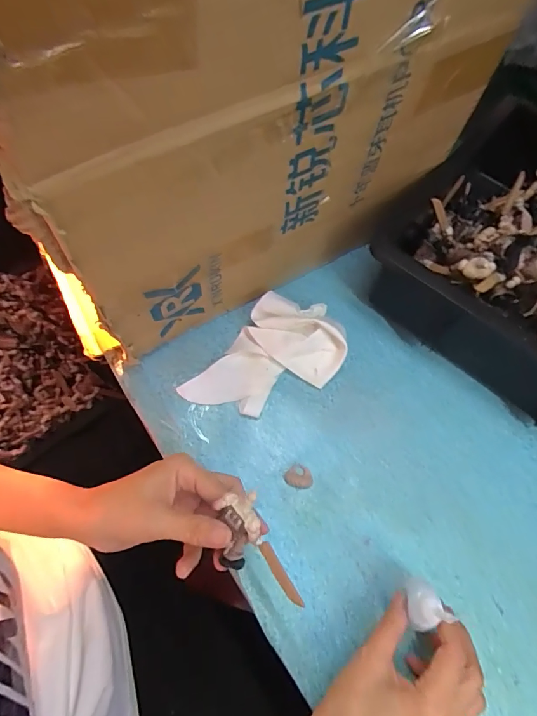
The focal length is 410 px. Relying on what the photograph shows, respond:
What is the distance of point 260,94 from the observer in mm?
230

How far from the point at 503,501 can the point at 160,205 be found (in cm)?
38.0

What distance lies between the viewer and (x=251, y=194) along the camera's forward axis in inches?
11.45

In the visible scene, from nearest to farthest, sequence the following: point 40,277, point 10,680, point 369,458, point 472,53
point 10,680 → point 472,53 → point 369,458 → point 40,277

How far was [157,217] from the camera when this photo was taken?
26.1 cm

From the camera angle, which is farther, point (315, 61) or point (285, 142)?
point (285, 142)

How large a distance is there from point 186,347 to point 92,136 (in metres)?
0.242

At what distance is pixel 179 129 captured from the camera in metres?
0.217

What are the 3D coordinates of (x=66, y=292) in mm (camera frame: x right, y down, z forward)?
(-209, -68, 422)

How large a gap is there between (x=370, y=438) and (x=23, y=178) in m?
0.333

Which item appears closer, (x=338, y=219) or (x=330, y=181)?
(x=330, y=181)

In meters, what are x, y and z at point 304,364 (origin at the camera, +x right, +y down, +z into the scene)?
(0.036, 0.007, 0.406)

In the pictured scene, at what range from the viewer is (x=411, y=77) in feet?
0.922

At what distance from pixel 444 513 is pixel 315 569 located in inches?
4.93

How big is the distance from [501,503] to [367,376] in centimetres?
16.5

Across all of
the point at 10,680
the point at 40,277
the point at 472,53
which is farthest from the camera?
the point at 40,277

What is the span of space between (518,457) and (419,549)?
0.434 ft

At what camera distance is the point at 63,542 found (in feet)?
1.336

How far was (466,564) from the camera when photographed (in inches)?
13.85

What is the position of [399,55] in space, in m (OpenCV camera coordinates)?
(0.082, -0.190, 0.256)

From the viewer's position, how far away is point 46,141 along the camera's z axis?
18.5cm

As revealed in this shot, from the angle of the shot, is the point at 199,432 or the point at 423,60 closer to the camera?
the point at 423,60

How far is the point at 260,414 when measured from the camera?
38.6 cm
